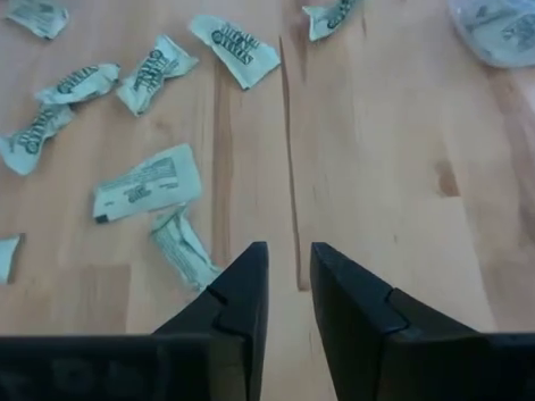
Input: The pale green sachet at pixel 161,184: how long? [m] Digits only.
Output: 0.059
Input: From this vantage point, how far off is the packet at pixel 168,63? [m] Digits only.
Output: 0.237
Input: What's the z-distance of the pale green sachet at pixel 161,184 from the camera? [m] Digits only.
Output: 0.208
